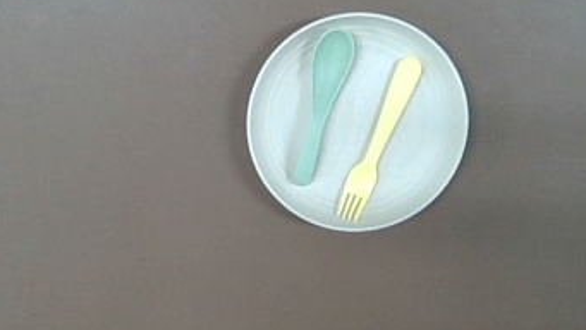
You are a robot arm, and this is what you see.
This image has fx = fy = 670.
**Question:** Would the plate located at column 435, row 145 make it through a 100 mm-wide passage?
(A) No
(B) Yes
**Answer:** (A)

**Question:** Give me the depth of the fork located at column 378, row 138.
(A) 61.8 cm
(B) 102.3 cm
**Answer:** (A)

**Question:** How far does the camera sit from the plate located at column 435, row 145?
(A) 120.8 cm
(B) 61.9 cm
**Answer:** (B)

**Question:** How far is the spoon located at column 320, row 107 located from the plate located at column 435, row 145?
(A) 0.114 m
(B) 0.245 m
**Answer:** (A)

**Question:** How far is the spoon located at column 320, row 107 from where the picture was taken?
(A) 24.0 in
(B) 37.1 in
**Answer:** (A)

